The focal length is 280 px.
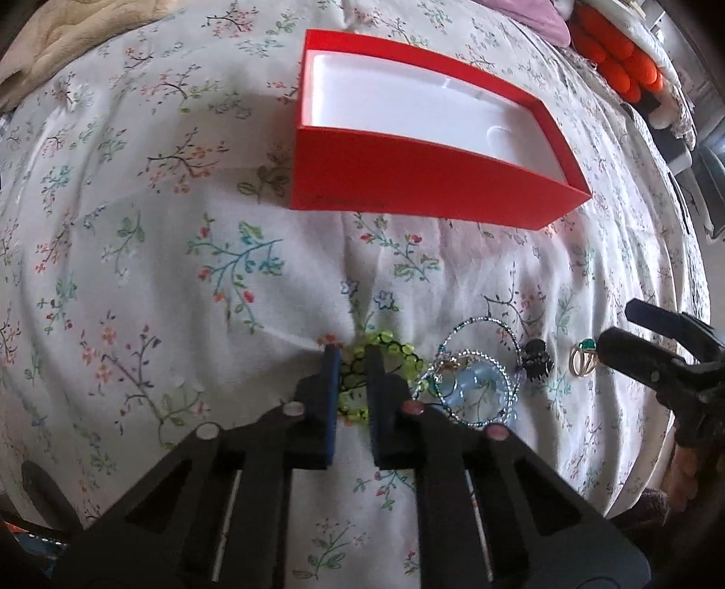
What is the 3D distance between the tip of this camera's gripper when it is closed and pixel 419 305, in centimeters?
4.3

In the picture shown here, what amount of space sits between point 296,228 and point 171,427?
0.373ft

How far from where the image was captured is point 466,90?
0.140 metres

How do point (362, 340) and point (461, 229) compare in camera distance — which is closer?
point (362, 340)

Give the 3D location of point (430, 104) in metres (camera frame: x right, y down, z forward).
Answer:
(0.045, -0.103, 0.130)

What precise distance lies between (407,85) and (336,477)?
20.9cm

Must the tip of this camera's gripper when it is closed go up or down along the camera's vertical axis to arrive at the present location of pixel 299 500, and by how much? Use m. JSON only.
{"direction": "down", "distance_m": 0.063}

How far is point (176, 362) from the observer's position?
0.106m

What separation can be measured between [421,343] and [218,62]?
24.6cm

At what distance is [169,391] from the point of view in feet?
0.333

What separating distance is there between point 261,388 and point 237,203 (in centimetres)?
8.7

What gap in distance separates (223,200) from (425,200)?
101 millimetres

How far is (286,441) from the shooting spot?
0.215ft

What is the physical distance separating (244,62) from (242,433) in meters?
0.233

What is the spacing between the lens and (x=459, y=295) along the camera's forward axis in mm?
141

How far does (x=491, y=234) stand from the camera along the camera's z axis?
15.9 centimetres

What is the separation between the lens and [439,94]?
13.5 centimetres

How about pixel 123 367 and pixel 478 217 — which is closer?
pixel 123 367

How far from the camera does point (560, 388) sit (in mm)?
145

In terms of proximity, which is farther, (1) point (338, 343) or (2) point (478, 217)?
(2) point (478, 217)

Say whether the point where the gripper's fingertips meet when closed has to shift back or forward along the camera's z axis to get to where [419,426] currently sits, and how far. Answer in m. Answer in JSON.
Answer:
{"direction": "back", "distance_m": 0.060}

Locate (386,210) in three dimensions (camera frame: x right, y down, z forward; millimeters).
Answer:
(19, -40, 143)

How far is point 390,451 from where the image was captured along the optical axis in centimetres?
6.6

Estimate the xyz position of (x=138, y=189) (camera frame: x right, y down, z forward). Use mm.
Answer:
(-121, -55, 118)

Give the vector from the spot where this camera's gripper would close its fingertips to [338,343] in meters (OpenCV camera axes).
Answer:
(-0.005, -0.009, -0.007)
